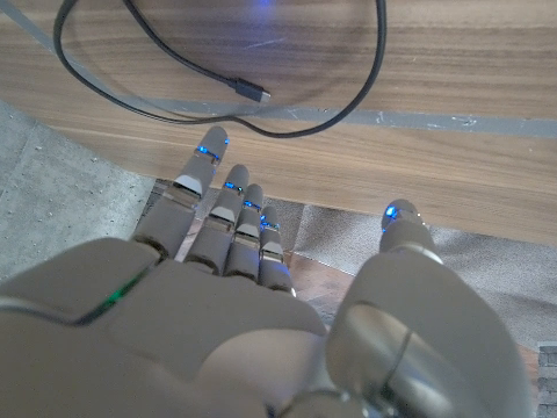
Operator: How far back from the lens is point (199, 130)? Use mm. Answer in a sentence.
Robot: The camera sees point (199, 130) at a depth of 304 mm.
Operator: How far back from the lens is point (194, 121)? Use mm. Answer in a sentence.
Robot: The camera sees point (194, 121) at a depth of 273 mm.
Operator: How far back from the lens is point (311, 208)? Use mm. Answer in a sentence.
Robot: The camera sees point (311, 208) at a depth of 473 mm.
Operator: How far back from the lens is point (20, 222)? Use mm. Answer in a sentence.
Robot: The camera sees point (20, 222) at a depth of 419 mm.
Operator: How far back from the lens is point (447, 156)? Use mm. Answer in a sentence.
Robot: The camera sees point (447, 156) at a depth of 226 mm.
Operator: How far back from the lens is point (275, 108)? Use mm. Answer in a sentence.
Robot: The camera sees point (275, 108) at a depth of 225 mm.
